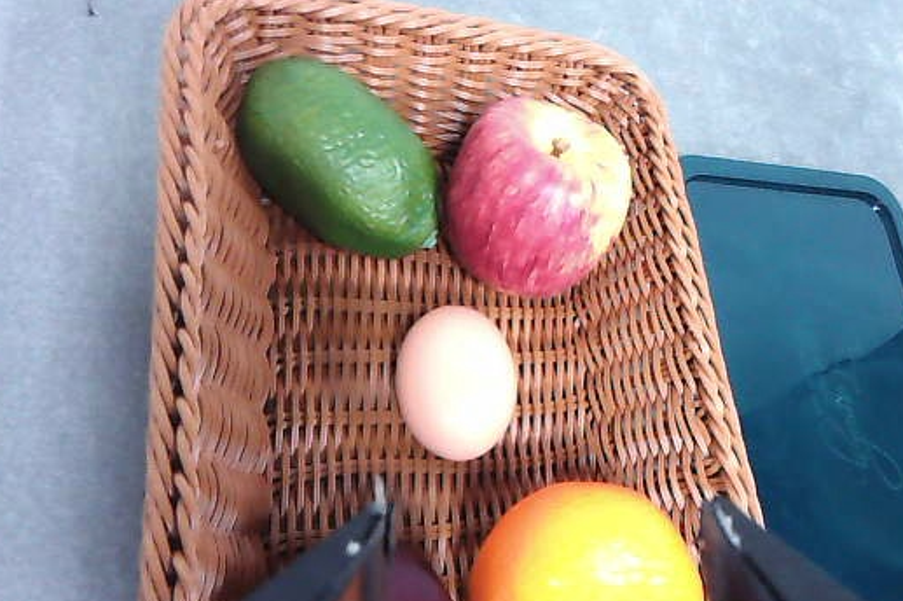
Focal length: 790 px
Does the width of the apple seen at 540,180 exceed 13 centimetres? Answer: Nope
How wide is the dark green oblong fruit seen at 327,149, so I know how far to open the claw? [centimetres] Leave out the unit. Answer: 5.4
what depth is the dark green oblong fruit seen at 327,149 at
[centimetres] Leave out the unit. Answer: 27.9
